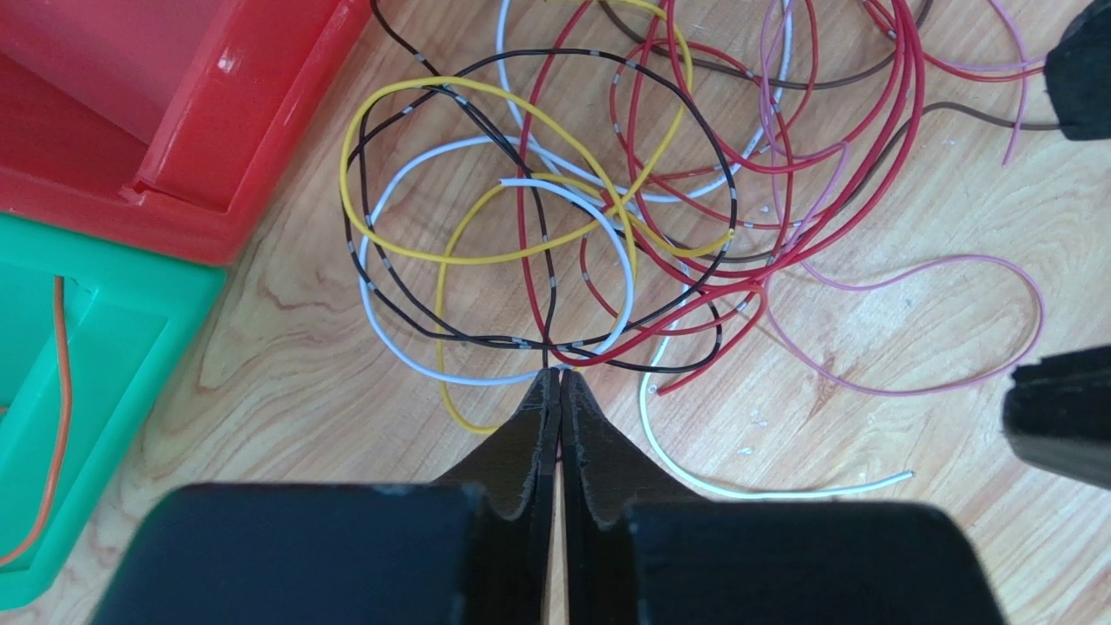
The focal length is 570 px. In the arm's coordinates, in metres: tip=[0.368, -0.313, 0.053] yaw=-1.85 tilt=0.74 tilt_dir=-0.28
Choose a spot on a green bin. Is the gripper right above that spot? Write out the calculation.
Green bin: at (117, 325)
Spot straight below the gripper: (561, 360)
Gap right in the picture ≈ -0.113 m
Gap up in the picture ≈ 0.017 m
Picture right, in the arm's axes = (cos(yaw), sin(yaw)) = (cos(-1.85), sin(-1.85)) = (-0.276, -0.961)
Picture up, in the arm's axes = (-sin(yaw), cos(yaw)) = (0.961, -0.276)
Move = gap right * picture right + gap up * picture up = -0.113 * (-0.276, -0.961) + 0.017 * (0.961, -0.276) = (0.048, 0.104) m
Target = tip + move = (0.368, -0.313) + (0.048, 0.104) = (0.416, -0.209) m
Distance to move = sqrt(0.048^2 + 0.104^2) = 0.115 m
Lined up (within 0.02 m)? 0.115 >= 0.02, so no
